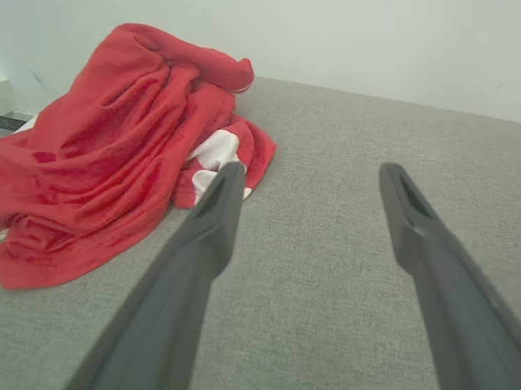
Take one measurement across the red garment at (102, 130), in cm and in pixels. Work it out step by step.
Real size ≈ 12.6 cm
Edges: (76, 78), (152, 229)
Size in the image = sqrt((152 - 76)^2 + (229 - 78)^2) = 169 px
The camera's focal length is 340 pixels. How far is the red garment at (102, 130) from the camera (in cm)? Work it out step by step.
Depth = focal length * real size / size in the image = 340 * 12.6 / 169 = 25.3 cm
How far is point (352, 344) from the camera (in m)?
0.194
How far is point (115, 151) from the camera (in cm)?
23.3
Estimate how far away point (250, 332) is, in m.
0.194
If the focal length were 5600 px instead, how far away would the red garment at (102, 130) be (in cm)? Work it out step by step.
Depth = focal length * real size / size in the image = 5600 * 12.6 / 169 = 417.5 cm
